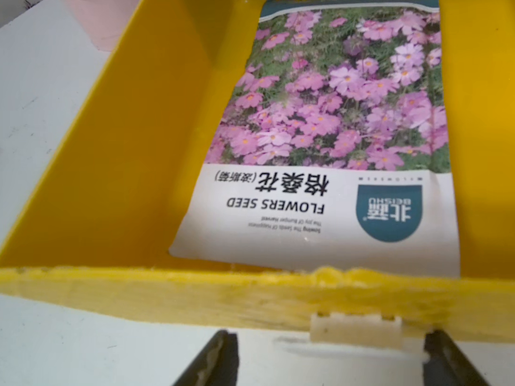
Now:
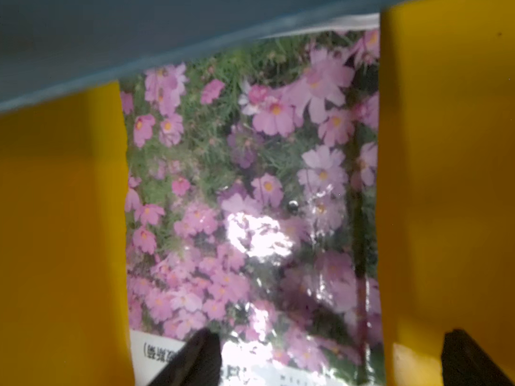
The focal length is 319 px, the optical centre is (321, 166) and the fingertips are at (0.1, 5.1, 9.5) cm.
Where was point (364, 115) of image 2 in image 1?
[433, 40]
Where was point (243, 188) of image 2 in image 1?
[349, 64]
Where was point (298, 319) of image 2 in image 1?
[379, 138]
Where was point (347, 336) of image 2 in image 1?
[421, 139]
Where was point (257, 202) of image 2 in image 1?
[358, 71]
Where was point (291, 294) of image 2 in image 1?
[376, 123]
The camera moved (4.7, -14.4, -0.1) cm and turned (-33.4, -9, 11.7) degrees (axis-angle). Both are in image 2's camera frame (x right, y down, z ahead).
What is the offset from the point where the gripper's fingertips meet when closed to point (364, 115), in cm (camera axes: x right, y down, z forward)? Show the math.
Same point in image 1: (433, 40)
Lens distortion: small
Without the rotation = (433, 40) rotated by (33.4, 9, -11.7) degrees = (518, -382)
Disparity in y = -382 - 115 = -497 px
Pixels from centre = -382 - 166 = -548 px
Depth = (focal length * move down - pixels from centre * move ahead) / disparity = (319 * (-14.4) - (-548) * (-0.1)) / (-497) = (-4593.6 - 54.8) / (-497) = -4648.4 / (-497) = 9.4 cm
Right of the camera = (x - centre x) * depth / focal length = (364 - 321) * 9.4 / 319 = 1.3 cm
Down from the camera = (y - centre y) * depth / focal length = (115 - 166) * 9.4 / 319 = -1.5 cm
From the fingertips = (right, down, depth) - fingertips = (1.3, -1.5, 9.4) - (0.1, 5.1, 9.5) = (1.2, -6.6, -0.1) cm
Between the fingers? no
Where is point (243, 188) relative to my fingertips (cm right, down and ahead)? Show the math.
Same point in image 1: (349, 64)
Lens distortion: small
Without the rotation = (349, 64) rotated by (33.4, 9, -11.7) degrees = (371, -251)
Disparity in y = -251 - 188 = -439 px
Pixels from centre = -251 - 166 = -417 px
Depth = (focal length * move down - pixels from centre * move ahead) / disparity = (319 * (-14.4) - (-417) * (-0.1)) / (-439) = (-4593.6 - 41.7) / (-439) = -4635.3 / (-439) = 10.6 cm
Right of the camera = (x - centre x) * depth / focal length = (243 - 321) * 10.6 / 319 = -2.6 cm
Down from the camera = (y - centre y) * depth / focal length = (188 - 166) * 10.6 / 319 = 0.7 cm
From the fingertips = (right, down, depth) - fingertips = (-2.6, 0.7, 10.6) - (0.1, 5.1, 9.5) = (-2.7, -4.4, 1.1) cm
Between the fingers? no
